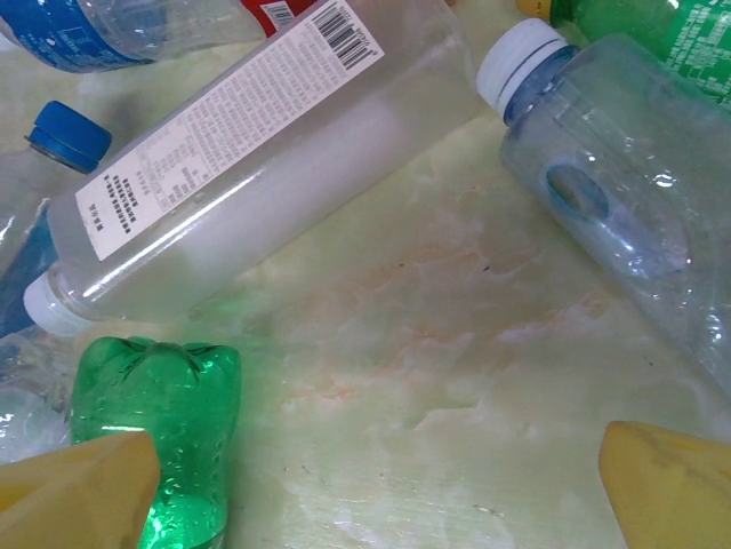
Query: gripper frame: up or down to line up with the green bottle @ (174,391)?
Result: Down.
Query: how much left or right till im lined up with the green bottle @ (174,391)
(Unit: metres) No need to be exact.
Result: Left 0.07 m.
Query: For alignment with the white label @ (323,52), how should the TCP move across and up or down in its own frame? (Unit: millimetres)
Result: Left 17 mm, then up 78 mm.
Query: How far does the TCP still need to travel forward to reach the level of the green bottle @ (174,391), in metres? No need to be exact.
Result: 0.05 m.
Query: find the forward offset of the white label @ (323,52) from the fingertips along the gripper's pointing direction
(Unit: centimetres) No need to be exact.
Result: 10 cm.
